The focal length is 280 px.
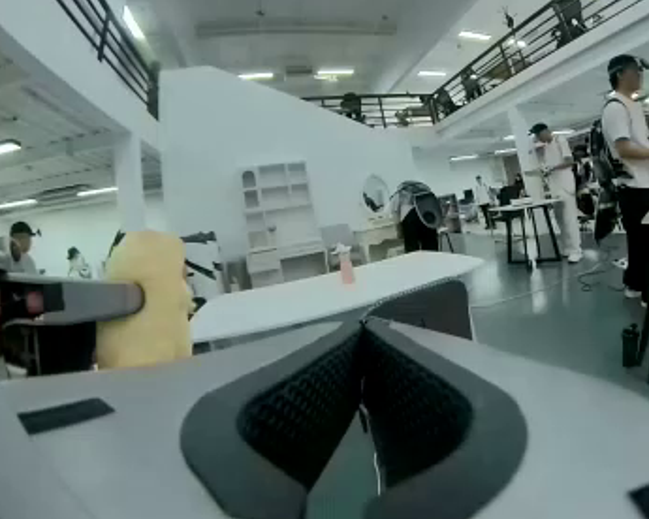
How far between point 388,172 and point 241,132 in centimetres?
263.2

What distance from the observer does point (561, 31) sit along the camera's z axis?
2707 millimetres

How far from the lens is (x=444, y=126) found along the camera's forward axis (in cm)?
623.2

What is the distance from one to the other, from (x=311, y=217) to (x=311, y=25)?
5702 millimetres

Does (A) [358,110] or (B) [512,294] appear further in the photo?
(A) [358,110]

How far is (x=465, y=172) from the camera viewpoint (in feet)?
29.665

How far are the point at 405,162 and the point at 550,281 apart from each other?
3269mm

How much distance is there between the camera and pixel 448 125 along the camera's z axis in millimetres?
6051

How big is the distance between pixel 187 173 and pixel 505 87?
5.868m

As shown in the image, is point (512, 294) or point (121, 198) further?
point (121, 198)

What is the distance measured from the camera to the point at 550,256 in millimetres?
3248

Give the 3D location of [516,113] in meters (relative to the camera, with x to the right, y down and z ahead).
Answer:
(3.635, -2.594, 4.125)

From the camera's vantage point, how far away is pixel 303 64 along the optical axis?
7900 mm

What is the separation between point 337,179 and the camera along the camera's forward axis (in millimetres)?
4590

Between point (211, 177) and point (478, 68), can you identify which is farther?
point (478, 68)

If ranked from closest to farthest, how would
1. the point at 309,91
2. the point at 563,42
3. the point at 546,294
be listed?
the point at 546,294 → the point at 563,42 → the point at 309,91

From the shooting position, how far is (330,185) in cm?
455.3

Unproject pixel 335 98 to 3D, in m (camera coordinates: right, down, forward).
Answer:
(0.200, -3.915, 6.239)

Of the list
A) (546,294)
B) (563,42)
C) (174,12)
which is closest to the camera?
(546,294)

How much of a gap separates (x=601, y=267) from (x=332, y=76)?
933.7 centimetres

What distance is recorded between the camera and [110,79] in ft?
7.732

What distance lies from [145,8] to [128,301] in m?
7.224

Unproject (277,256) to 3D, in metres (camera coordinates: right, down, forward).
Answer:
(-0.625, -0.028, 3.871)
